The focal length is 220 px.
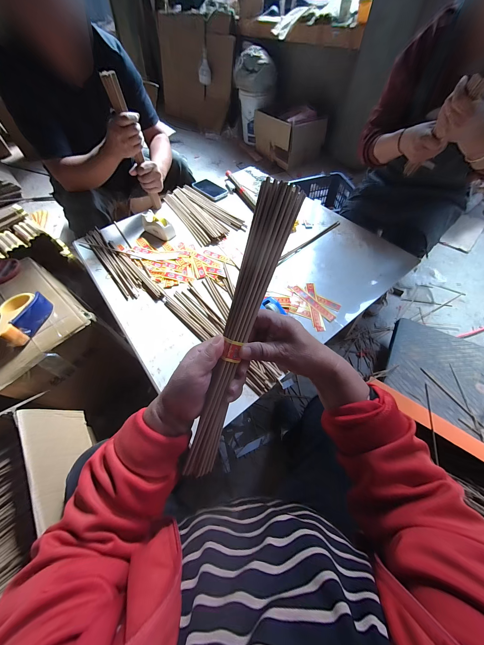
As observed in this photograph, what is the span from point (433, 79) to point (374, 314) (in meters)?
0.76

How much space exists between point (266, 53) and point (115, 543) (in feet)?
8.31

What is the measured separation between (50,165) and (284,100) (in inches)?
72.03

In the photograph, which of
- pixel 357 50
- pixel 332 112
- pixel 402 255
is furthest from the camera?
pixel 332 112

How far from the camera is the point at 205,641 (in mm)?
148

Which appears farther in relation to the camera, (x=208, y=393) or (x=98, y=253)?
(x=98, y=253)

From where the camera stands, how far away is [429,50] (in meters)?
0.59

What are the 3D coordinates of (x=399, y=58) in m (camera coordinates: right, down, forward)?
(0.449, -0.750, 0.639)

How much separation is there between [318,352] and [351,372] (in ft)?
0.17

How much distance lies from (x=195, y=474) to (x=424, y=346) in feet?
3.13

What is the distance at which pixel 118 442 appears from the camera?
268 mm

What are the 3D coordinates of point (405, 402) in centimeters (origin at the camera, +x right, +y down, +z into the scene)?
(46.4, 22.8, 63.8)

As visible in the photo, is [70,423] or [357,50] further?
[357,50]

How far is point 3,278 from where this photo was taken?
0.71m

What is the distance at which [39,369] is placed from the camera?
0.60m

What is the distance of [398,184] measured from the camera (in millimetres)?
818

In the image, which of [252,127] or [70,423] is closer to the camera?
[70,423]

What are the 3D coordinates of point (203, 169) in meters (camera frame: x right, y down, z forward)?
(-0.324, -1.284, 1.884)

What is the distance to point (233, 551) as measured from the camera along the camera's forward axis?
20.9cm

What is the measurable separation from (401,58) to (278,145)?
1251 mm

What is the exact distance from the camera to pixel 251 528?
233mm

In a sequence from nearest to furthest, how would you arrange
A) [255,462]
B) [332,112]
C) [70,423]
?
[70,423] < [255,462] < [332,112]

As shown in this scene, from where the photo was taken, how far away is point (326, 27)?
1.38 meters
